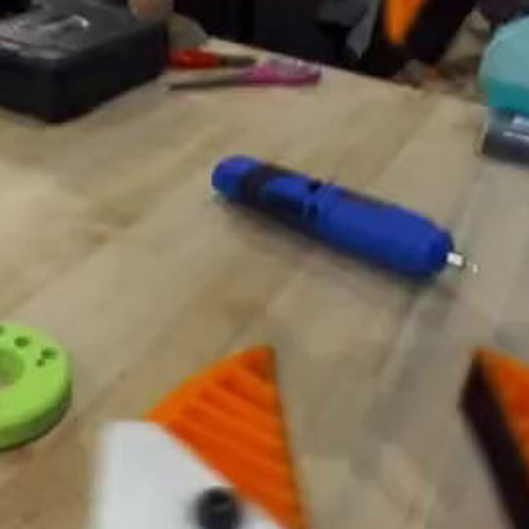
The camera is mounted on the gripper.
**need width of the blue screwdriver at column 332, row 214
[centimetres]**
4.7 centimetres

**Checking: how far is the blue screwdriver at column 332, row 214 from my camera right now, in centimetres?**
55.1 centimetres

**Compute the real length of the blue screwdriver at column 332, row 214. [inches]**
8.5 inches

